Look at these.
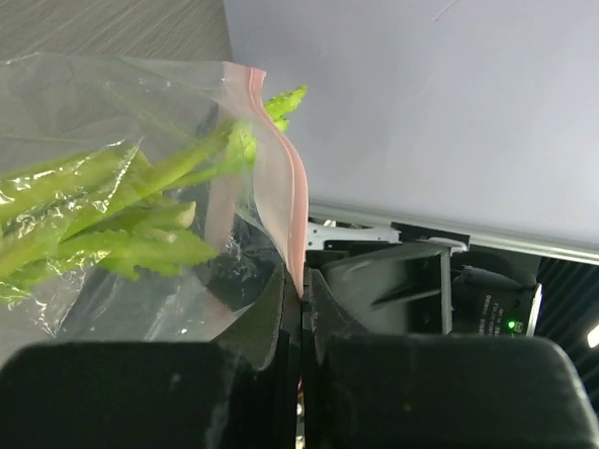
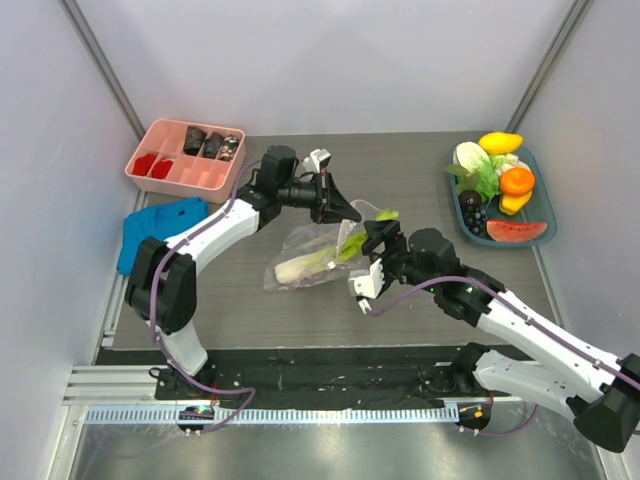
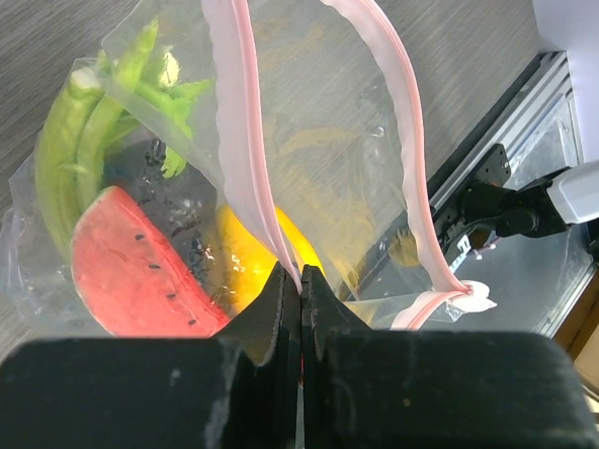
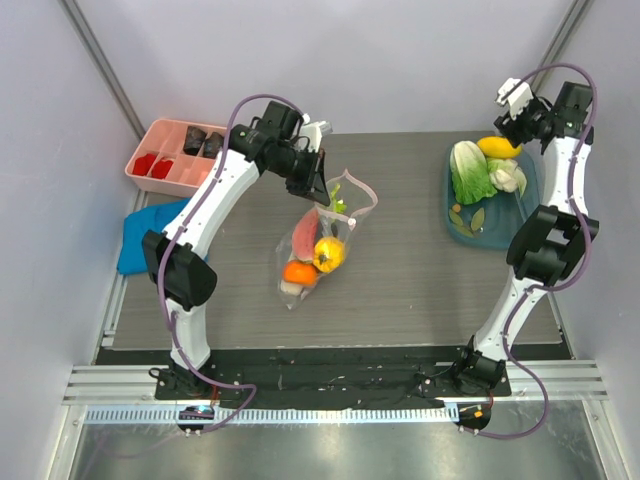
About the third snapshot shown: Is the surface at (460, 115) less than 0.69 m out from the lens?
Yep
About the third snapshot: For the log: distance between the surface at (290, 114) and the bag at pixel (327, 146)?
Estimated: 0.055 m.
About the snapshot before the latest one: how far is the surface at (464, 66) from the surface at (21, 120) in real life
Just about 0.496 m.
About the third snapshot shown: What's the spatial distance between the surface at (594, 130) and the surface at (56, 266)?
I'd say 0.846 m.
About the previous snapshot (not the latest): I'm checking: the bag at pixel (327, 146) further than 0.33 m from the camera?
Yep
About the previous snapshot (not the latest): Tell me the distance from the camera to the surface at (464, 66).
0.515 m, roughly.
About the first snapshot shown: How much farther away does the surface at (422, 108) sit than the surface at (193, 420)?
Approximately 0.645 m.
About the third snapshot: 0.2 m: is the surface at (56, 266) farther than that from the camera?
Yep
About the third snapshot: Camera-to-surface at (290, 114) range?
Close to 0.394 m.
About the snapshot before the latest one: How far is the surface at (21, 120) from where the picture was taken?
It's roughly 0.281 m from the lens.
